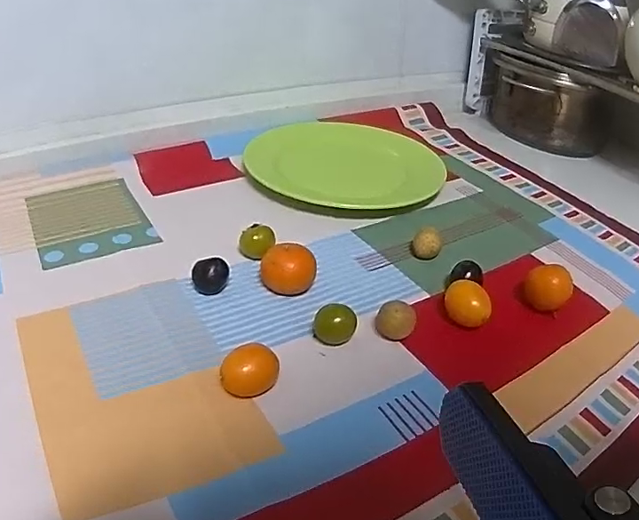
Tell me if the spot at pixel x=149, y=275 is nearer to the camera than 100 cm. yes
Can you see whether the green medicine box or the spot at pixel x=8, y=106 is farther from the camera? I can't answer that: there isn't a green medicine box in the photo.
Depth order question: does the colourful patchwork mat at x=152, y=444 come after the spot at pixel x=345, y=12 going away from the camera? no
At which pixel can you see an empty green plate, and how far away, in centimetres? x=344, y=164, 60.5 cm
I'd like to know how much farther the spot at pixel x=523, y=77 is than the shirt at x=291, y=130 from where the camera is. I'd need a view that shows the shirt, and this one doesn't.
